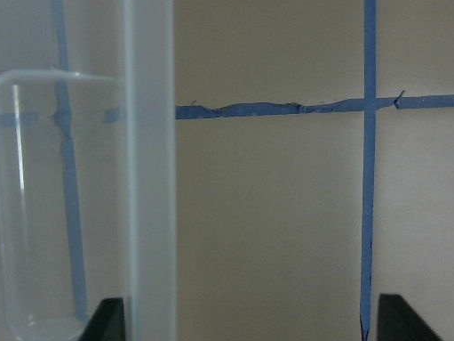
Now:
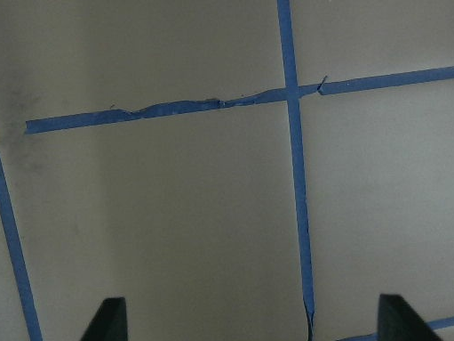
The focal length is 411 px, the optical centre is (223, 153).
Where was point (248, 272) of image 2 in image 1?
[308, 284]
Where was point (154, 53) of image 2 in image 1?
[240, 53]
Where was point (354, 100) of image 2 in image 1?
[428, 116]
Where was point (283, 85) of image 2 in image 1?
[362, 96]
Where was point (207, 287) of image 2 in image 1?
[266, 296]
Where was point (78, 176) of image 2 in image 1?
[150, 171]
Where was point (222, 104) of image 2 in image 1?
[302, 109]
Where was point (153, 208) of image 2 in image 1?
[221, 210]
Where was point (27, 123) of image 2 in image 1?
[105, 111]
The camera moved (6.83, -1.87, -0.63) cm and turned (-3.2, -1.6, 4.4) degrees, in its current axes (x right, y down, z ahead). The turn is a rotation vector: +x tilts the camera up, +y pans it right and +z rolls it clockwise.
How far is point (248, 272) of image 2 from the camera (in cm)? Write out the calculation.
In image 1: (308, 284)
Lens distortion: small
With the camera's turn undone = (308, 284) rotated by (3.2, 1.6, -4.4) degrees = (327, 253)
Parallax in x = 327 - 248 = 79 px
Pixels from centre = 327 - 223 = 104 px
Depth = (focal length · move right - pixels from centre · move ahead) / parallax = (411 · 6.83 - 104 · (-0.63)) / 79 = (2807.13 - (-65.52)) / 79 = 2872.65 / 79 = 36.4 cm
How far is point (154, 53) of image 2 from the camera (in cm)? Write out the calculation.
In image 1: (240, 53)
Lens distortion: small
With the camera's turn undone = (240, 53) rotated by (3.2, 1.6, -4.4) degrees = (243, 27)
Parallax in x = 243 - 154 = 89 px
Pixels from centre = 243 - 223 = 20 px
Depth = (focal length · move right - pixels from centre · move ahead) / parallax = (411 · 6.83 - 20 · (-0.63)) / 89 = (2807.13 - (-12.6)) / 89 = 2819.73 / 89 = 31.7 cm
